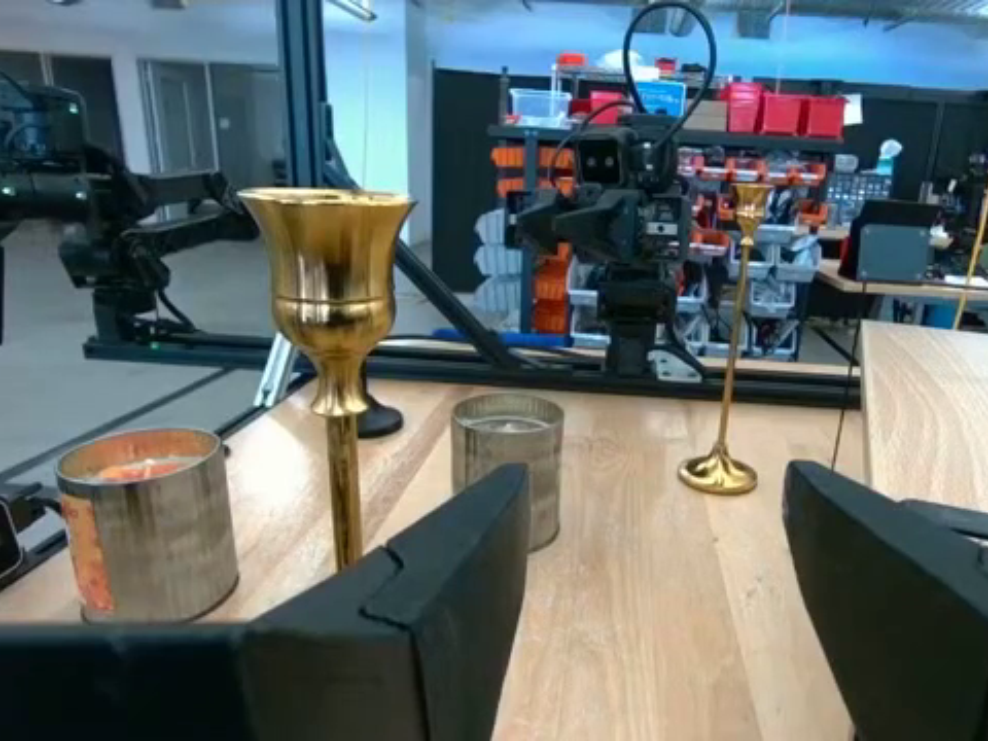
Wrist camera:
Q1. fingertips to the grey metal cup @ (151, 544), full move in tool frame pls
Use mm. No need to be exact. Reply in plain English.
A1. To bring the fingertips to the grey metal cup @ (151, 544), the gripper must move 239 mm left, 149 mm down and 195 mm forward.

